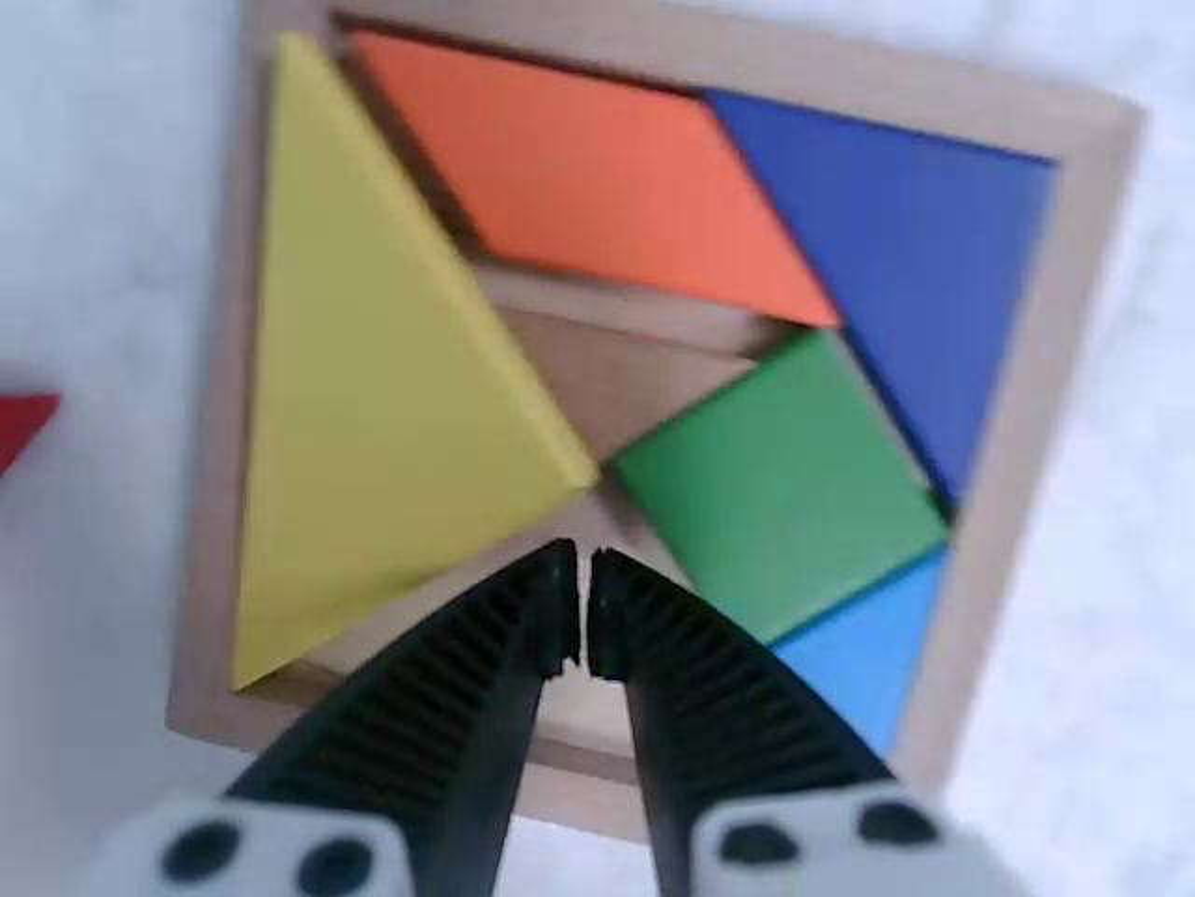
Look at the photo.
more remote of the square wooden tray at x=579, y=783 and the yellow triangle at x=413, y=443: The square wooden tray
3D dist the green square at x=781, y=494 to the yellow triangle at x=413, y=443: 2 inches
